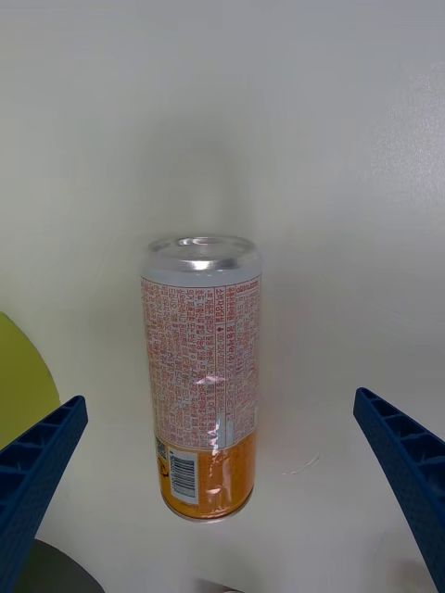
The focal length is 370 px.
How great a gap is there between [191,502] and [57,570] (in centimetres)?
25.9

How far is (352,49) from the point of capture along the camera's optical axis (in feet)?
0.454

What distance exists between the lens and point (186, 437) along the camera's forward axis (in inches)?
6.37

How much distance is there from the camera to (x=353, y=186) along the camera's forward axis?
153mm

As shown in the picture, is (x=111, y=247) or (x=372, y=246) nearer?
(x=372, y=246)

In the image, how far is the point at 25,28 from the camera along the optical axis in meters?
0.183

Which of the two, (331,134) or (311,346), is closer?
(331,134)

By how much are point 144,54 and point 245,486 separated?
21.4cm

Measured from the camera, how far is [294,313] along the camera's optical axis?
7.13 inches

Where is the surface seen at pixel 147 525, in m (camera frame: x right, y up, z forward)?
(-0.057, -0.179, 0.281)

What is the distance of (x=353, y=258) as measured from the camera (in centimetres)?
16.3

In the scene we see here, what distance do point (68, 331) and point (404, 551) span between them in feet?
0.794

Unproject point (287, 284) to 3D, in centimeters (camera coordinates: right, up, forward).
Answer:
(3.2, 0.6, 17.8)

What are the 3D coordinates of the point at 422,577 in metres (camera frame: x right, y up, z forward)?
(0.114, -0.159, 0.205)

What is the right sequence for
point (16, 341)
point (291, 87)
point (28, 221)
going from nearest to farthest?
point (291, 87) < point (28, 221) < point (16, 341)

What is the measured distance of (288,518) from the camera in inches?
8.91

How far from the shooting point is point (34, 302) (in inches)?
9.64

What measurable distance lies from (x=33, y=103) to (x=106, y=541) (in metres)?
0.336

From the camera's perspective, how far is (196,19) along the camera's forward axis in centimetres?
15.4

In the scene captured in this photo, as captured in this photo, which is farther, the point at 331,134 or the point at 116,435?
the point at 116,435

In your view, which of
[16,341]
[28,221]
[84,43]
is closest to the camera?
[84,43]

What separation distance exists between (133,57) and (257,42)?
0.196ft

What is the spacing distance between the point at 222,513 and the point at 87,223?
6.72 inches
